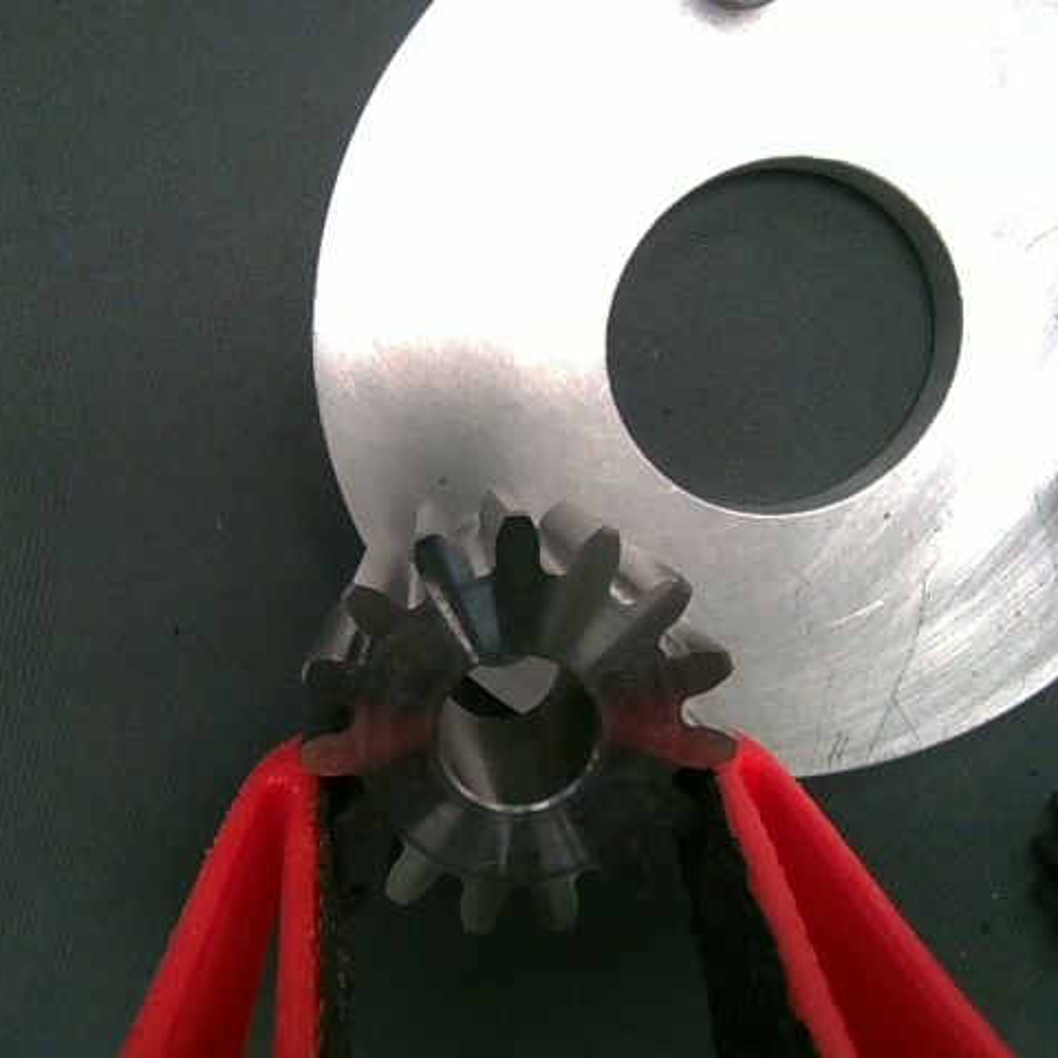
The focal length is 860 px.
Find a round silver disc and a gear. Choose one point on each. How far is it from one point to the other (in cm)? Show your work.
Round silver disc: pixel (893, 611), depth ≈ 13.5 cm
Gear: pixel (477, 739), depth ≈ 9.1 cm
Offset in the image plane ≈ 7.0 cm
Depth offset = 13.5 - 9.1 = 4.4 cm
Distance = sqrt(offset in the image plane^2 + depth offset^2) = sqrt(7.0^2 + 4.4^2) = 8.3 cm
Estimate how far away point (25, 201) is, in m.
0.135
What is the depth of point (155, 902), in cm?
15.8
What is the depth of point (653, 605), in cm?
7.8
